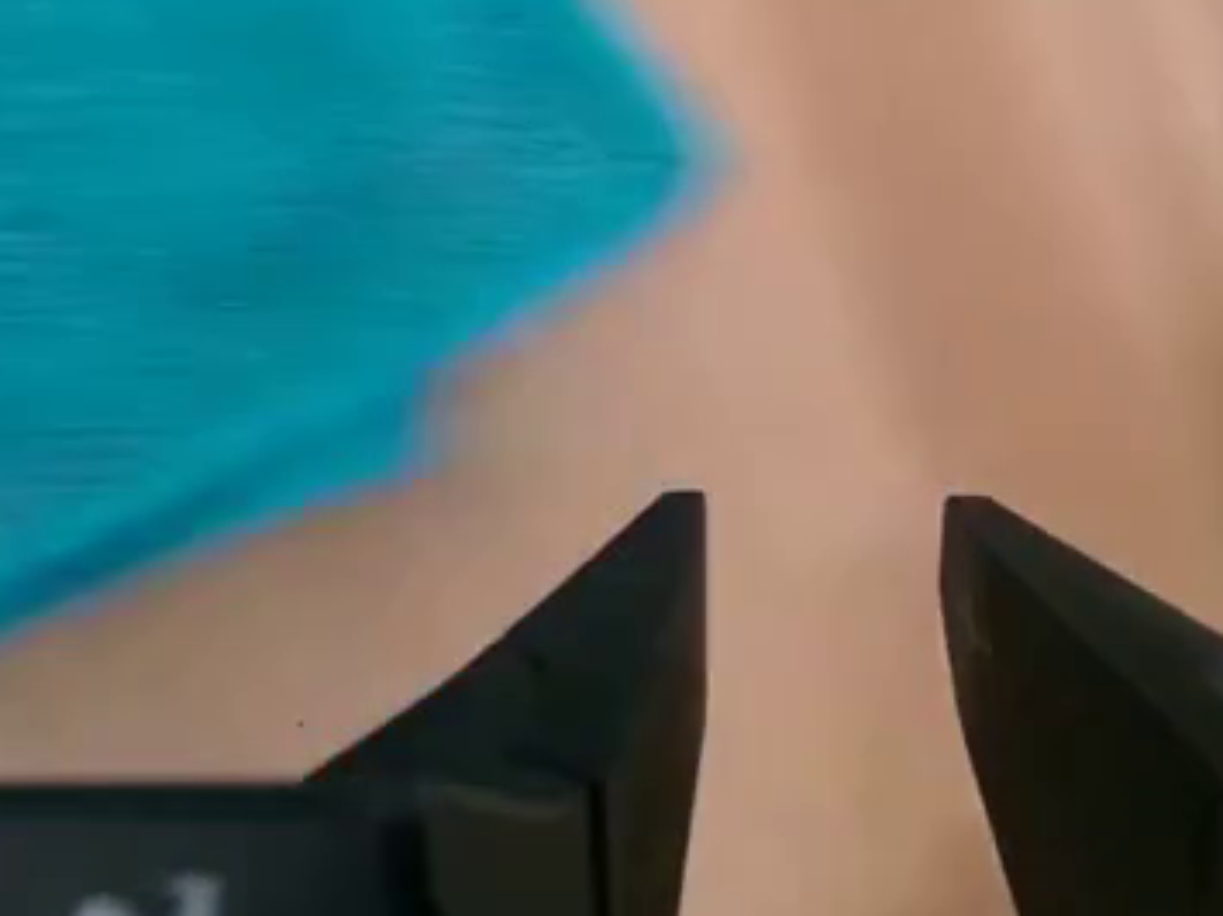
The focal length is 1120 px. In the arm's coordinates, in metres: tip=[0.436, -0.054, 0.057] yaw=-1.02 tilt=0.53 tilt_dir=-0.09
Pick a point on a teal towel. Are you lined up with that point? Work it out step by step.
Teal towel: pixel (160, 111)
Where the gripper would land: (662, 492)
Offset right in the picture ≈ -0.072 m
Offset up in the picture ≈ 0.053 m
Picture right, in the arm's axes = (cos(yaw), sin(yaw)) = (cos(-1.02), sin(-1.02)) = (0.523, -0.852)
Picture up, in the arm's axes = (-sin(yaw), cos(yaw)) = (0.852, 0.523)
Move = offset right × picture right + offset up × picture up = -0.072 × (0.523, -0.852) + 0.053 × (0.852, 0.523) = (0.007, 0.089) m
Goal = tip + move = (0.436, -0.054) + (0.007, 0.089) = (0.443, 0.035) m
Length of the move = √(0.007² + 0.089²) = 0.089 m
Lined up (within 0.02 m)? 0.089 ≥ 0.02, so no
